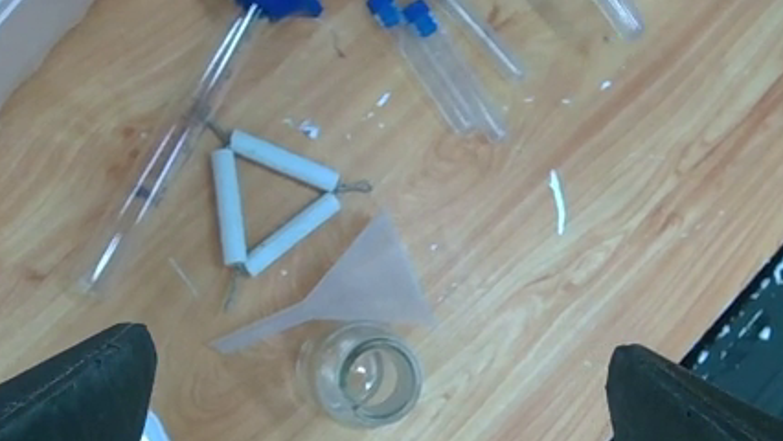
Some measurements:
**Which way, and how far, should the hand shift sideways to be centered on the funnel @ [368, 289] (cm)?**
left by 0.7 centimetres

